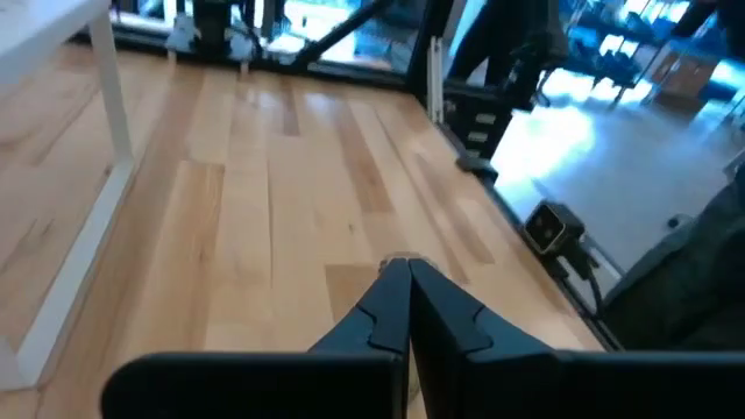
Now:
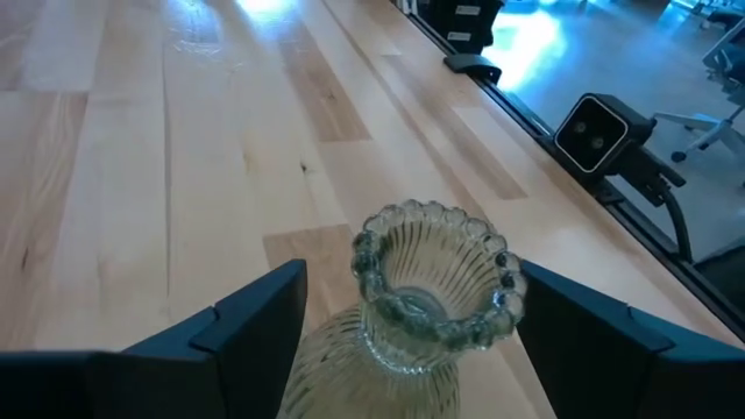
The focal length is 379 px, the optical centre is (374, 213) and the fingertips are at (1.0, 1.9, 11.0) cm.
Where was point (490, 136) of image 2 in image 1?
[479, 221]
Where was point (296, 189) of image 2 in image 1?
[345, 240]
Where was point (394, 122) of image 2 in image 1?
[412, 203]
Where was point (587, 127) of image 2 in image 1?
[542, 222]
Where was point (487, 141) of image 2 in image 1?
[476, 224]
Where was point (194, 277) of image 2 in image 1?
[285, 281]
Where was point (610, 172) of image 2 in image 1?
[558, 254]
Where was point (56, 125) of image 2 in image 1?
[209, 184]
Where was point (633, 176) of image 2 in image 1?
[571, 258]
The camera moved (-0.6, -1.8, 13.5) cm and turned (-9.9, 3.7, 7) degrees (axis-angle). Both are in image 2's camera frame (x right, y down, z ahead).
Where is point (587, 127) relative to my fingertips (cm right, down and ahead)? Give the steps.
Same point in image 1: (542, 222)
Lens distortion: small
With the camera's turn undone = (542, 222) rotated by (9.9, -3.7, -7) degrees = (512, 138)
Parallax in x = 512 - 587 = -75 px
Pixels from centre = 512 - 374 = 138 px
Depth = (focal length · move right - pixels from centre · move ahead) / parallax = (379 · (-0.6) - 138 · 13.5) / (-75) = (-227.4 - 1863) / (-75) = -2090.4 / (-75) = 27.9 cm
Right of the camera = (x - centre x) · depth / focal length = (587 - 374) · 27.9 / 379 = 15.7 cm
Down from the camera = (y - centre y) · depth / focal length = (127 - 213) · 27.9 / 379 = -6.3 cm
Offset = (right, down, depth) - fingertips = (15.7, -6.3, 27.9) - (1.0, 1.9, 11.0) = (14.7, -8.2, 16.9) cm
Between the fingers? no
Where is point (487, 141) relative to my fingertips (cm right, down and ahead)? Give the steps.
Same point in image 1: (476, 224)
Lens distortion: small
With the camera's turn undone = (476, 224) rotated by (9.9, -3.7, -7) degrees = (448, 148)
Parallax in x = 448 - 487 = -39 px
Pixels from centre = 448 - 374 = 74 px
Depth = (focal length · move right - pixels from centre · move ahead) / parallax = (379 · (-0.6) - 74 · 13.5) / (-39) = (-227.4 - 999) / (-39) = -1226.4 / (-39) = 31.4 cm
Right of the camera = (x - centre x) · depth / focal length = (487 - 374) · 31.4 / 379 = 9.4 cm
Down from the camera = (y - centre y) · depth / focal length = (141 - 213) · 31.4 / 379 = -6.0 cm
Offset = (right, down, depth) - fingertips = (9.4, -6.0, 31.4) - (1.0, 1.9, 11.0) = (8.4, -7.9, 20.4) cm
Between the fingers? no
